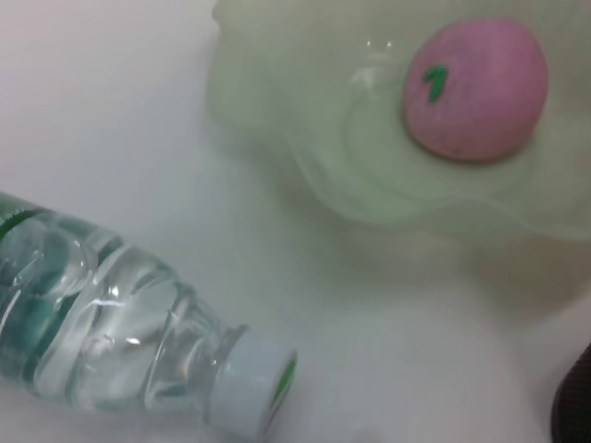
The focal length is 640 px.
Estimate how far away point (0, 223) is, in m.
0.210
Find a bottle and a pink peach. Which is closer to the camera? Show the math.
Bottle: at (75, 309), depth ≈ 19.6 cm
Pink peach: at (475, 87), depth ≈ 27.7 cm
Compare the depths: 19.6 < 27.7
Closer to the camera: bottle
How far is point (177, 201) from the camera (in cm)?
29.4
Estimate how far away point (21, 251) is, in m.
0.203
